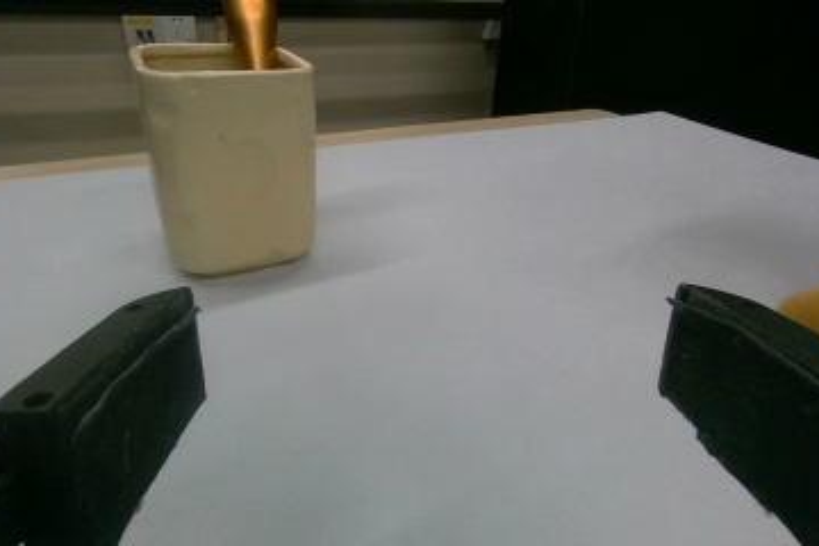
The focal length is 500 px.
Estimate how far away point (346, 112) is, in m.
1.71
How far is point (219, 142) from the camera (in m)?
0.23
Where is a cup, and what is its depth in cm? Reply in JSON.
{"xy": [226, 117], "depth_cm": 22.8}
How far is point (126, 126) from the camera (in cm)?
135.9
